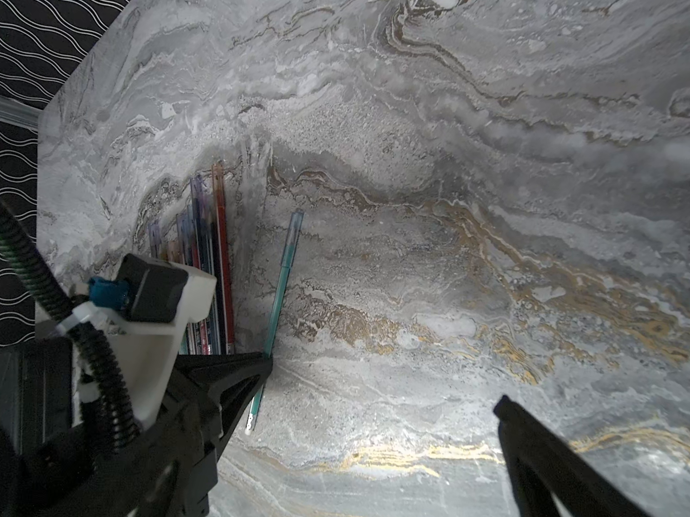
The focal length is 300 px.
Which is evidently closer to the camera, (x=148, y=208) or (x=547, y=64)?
(x=547, y=64)

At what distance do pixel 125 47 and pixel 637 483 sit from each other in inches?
28.13

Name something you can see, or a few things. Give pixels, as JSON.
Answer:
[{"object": "clear cover", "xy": [294, 225]}]

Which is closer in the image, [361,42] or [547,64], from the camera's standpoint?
[547,64]

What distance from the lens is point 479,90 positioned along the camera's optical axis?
200 mm

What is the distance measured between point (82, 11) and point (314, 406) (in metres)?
0.70

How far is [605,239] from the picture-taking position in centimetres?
16.2

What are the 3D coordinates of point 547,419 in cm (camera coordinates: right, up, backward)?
(11.5, -8.5, -17.3)

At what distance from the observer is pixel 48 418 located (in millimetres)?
462

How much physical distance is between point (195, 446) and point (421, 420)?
15.6 centimetres

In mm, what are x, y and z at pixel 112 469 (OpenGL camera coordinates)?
(-52, -44, -71)

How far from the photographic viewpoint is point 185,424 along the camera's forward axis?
9.2cm

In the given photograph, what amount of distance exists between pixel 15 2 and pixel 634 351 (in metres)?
0.87

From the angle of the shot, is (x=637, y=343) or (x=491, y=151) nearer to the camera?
(x=637, y=343)

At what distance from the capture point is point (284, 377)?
0.27 m

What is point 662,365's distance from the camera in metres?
0.15

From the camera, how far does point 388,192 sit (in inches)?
9.08

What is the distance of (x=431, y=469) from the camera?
20.4 cm
